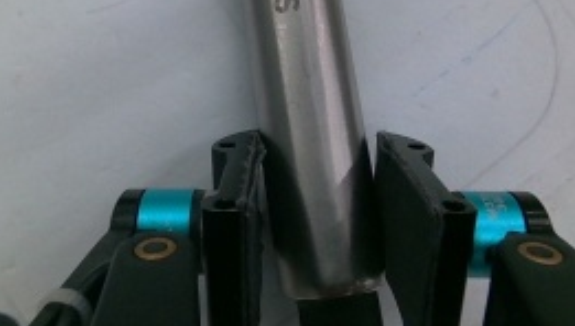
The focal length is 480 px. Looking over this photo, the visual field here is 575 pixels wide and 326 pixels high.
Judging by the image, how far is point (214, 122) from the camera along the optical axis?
0.112 metres

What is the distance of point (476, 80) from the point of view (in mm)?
118

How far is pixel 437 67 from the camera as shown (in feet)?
0.387

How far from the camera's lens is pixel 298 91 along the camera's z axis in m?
0.086

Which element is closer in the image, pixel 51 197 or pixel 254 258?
pixel 254 258

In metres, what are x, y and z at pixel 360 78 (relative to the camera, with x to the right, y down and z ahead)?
(0.017, -0.021, 0.116)

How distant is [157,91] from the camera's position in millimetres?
112

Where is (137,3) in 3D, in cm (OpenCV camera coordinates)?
(-3.6, -3.9, 11.4)

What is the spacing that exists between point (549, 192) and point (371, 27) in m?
0.059

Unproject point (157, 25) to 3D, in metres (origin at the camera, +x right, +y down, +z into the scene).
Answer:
(-0.031, -0.033, 0.113)

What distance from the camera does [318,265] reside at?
0.083 meters

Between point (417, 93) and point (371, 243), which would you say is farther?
point (417, 93)

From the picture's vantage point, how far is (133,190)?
0.265 feet

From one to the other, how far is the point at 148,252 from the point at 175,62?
0.192 feet

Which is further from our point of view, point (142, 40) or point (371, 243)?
point (142, 40)

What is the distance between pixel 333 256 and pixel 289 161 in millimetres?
18

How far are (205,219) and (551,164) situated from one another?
90 millimetres

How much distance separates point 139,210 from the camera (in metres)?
0.077

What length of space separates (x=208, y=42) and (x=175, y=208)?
52 mm

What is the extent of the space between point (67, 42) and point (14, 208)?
0.040 m

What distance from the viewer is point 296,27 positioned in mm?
88
